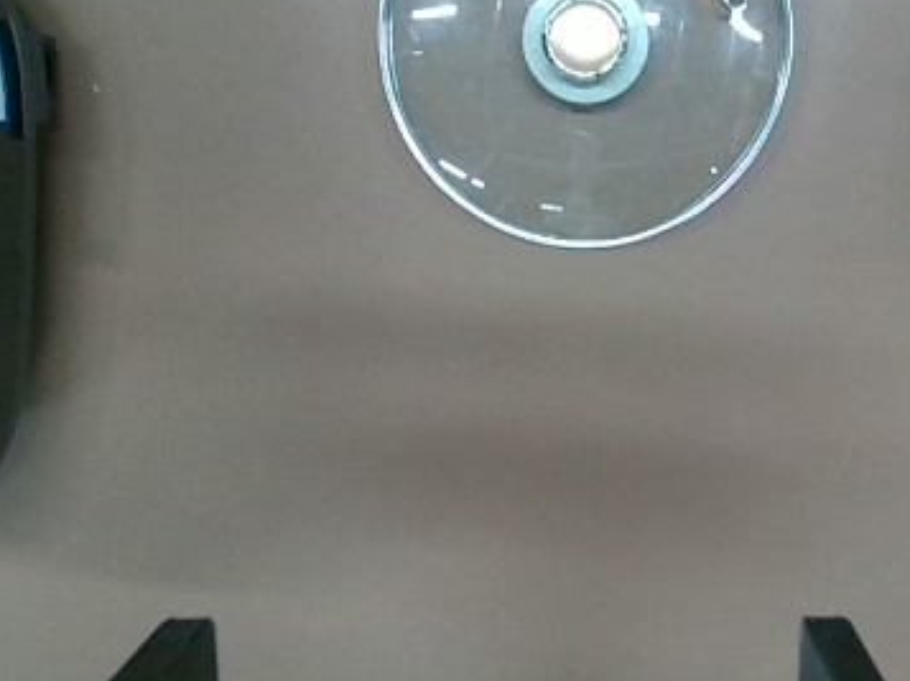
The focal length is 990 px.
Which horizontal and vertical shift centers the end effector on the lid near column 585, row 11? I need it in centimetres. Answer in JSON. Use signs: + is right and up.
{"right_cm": 1.5, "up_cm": 16.4}
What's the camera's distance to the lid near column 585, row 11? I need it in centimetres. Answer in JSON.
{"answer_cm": 51.5}
